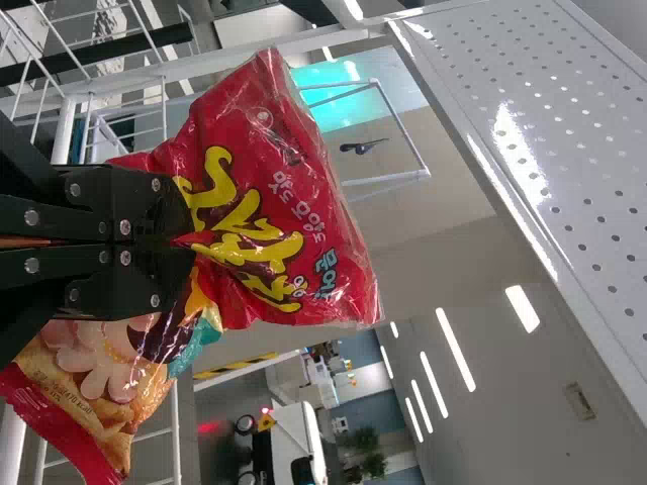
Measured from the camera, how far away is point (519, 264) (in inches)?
73.36

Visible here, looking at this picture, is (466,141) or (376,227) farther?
(376,227)

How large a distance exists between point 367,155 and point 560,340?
2.215m

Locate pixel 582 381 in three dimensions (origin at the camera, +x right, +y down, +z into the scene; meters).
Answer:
(1.774, 0.989, 2.749)

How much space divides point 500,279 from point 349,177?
945 millimetres

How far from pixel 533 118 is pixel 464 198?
4.070ft

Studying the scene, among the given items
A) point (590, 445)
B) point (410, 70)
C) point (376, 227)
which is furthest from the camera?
point (590, 445)

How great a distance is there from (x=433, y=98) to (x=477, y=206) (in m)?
1.224

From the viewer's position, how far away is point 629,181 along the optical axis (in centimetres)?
28.8

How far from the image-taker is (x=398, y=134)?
1757mm

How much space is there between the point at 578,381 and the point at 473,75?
315.0cm

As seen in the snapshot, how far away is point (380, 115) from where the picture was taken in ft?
6.091

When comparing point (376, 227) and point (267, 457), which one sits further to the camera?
point (267, 457)

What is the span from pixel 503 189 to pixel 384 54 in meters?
2.119

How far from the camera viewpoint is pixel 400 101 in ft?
6.357

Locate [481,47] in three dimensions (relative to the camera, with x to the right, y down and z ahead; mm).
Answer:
(149, -187, 384)

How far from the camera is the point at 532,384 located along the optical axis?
3.533 metres

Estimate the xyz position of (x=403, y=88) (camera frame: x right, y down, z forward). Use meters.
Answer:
(0.380, -0.764, 1.994)

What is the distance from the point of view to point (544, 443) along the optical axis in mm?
3633

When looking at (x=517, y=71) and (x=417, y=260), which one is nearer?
(x=517, y=71)

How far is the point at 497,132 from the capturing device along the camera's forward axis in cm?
32.3

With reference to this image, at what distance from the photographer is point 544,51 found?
37.5 centimetres

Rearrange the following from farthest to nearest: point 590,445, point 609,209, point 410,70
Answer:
point 590,445 → point 410,70 → point 609,209
